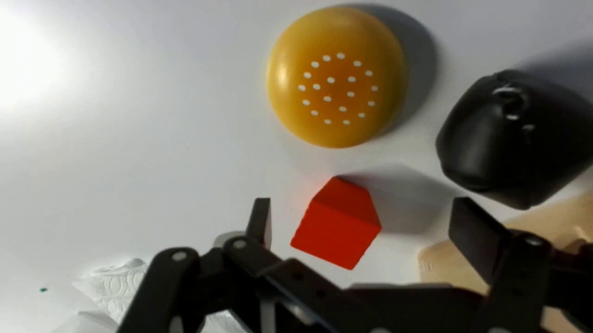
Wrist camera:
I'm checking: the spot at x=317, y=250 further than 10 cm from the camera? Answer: Yes.
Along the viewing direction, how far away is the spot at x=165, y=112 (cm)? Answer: 21.3 cm, roughly.
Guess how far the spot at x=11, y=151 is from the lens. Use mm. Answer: 261 mm, roughly.
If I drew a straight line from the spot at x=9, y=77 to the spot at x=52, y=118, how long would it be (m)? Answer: roughly 0.034 m
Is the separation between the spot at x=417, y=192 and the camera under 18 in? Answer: Yes.
